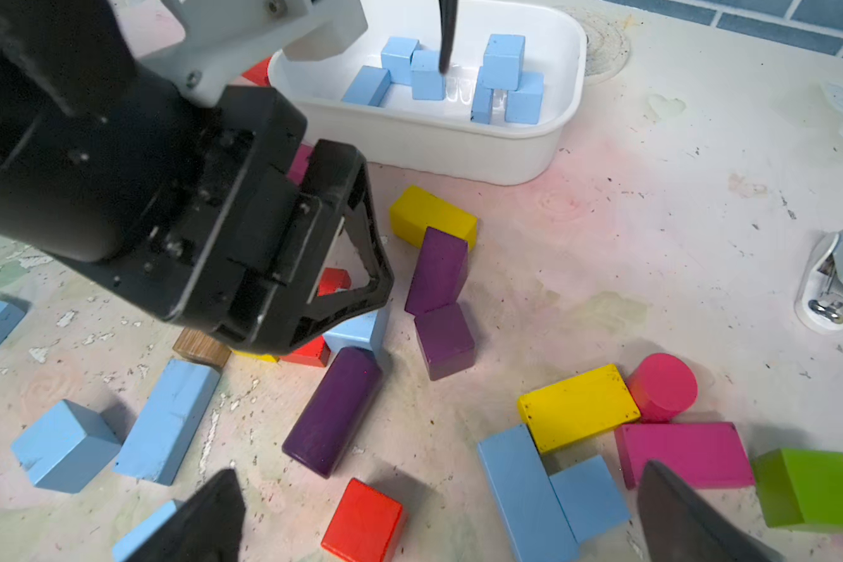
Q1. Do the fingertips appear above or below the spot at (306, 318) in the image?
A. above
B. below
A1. B. below

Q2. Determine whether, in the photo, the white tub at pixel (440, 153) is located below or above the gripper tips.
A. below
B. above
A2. B. above

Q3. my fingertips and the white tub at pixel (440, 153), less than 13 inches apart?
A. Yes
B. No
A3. A. Yes

